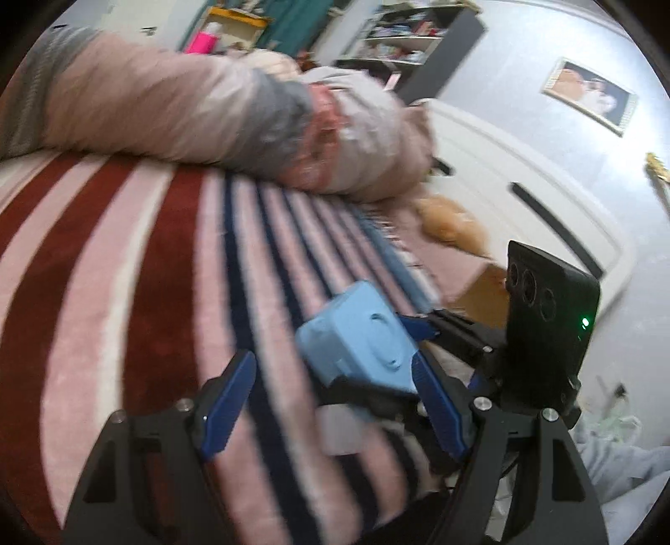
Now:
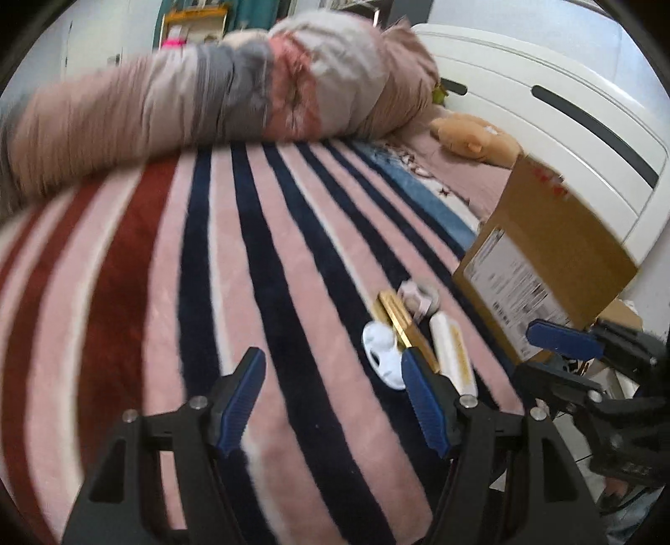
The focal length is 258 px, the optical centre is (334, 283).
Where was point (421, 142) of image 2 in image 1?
[405, 216]
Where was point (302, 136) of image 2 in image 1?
[309, 187]
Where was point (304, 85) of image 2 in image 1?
[329, 144]
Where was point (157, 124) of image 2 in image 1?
[201, 134]
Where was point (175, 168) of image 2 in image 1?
[203, 183]
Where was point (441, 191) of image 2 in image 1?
[415, 263]
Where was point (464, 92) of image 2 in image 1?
[447, 174]
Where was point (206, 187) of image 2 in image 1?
[234, 213]
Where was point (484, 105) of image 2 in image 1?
[463, 190]
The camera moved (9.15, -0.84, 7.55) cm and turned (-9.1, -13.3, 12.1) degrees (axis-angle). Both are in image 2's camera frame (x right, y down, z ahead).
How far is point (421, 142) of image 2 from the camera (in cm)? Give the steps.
Same point in image 1: (405, 216)
Lens distortion: too large to triangulate
Estimated depth: about 57.8 cm
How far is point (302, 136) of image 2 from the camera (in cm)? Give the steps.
Same point in image 1: (309, 187)
Lens distortion: too large to triangulate
Estimated depth: about 50.1 cm
